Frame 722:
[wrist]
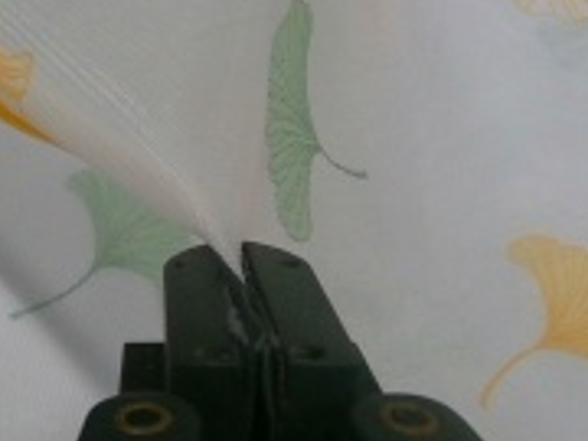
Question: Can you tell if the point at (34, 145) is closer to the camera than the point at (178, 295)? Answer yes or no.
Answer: no

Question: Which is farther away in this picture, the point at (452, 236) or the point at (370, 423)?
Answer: the point at (452, 236)

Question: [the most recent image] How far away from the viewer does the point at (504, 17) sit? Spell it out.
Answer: two hundred forty-eight millimetres

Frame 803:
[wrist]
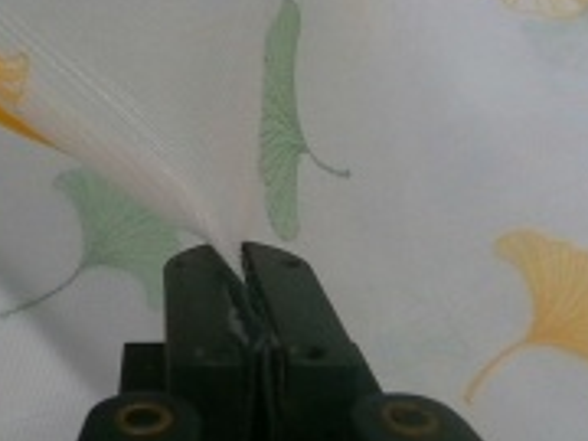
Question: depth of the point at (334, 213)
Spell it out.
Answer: two hundred sixteen millimetres

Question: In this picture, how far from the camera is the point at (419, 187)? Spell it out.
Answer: two hundred twenty millimetres

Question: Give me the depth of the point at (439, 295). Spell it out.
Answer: two hundred seven millimetres

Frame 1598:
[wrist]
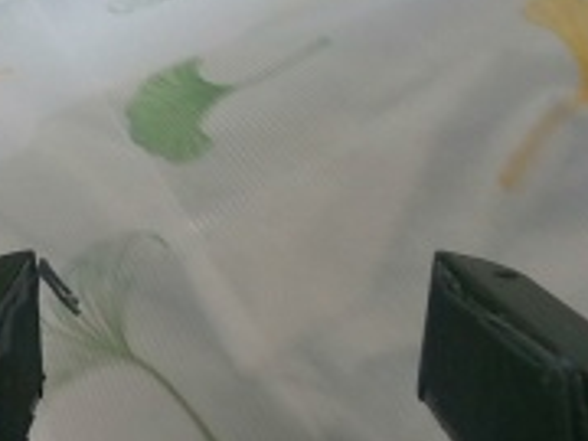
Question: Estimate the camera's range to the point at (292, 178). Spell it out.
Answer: two hundred thirty-seven millimetres

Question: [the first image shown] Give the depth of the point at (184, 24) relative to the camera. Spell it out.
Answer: two hundred twenty-eight millimetres

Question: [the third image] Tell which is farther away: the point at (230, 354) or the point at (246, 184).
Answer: the point at (246, 184)

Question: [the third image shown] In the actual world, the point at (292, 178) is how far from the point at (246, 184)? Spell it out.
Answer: fifteen millimetres

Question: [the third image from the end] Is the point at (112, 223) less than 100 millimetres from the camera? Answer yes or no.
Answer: no

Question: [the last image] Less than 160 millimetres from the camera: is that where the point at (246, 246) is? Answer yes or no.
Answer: no

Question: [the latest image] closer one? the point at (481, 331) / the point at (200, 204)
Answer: the point at (481, 331)

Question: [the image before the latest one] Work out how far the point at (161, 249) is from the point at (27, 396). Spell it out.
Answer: fifty-eight millimetres

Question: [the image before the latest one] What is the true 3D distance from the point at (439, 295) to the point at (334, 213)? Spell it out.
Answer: thirty-eight millimetres

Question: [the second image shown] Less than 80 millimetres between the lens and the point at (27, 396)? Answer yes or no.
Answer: no

